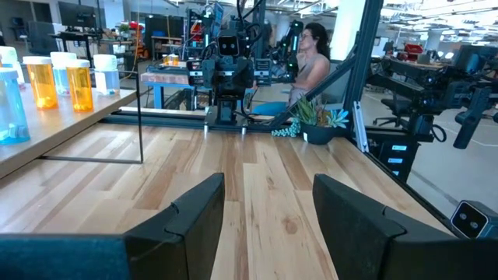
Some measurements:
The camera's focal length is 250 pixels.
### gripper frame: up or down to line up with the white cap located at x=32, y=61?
You'd move up.

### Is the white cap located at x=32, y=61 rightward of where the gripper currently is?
No

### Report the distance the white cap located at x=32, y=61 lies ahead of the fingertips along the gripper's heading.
It's 21.2 cm.

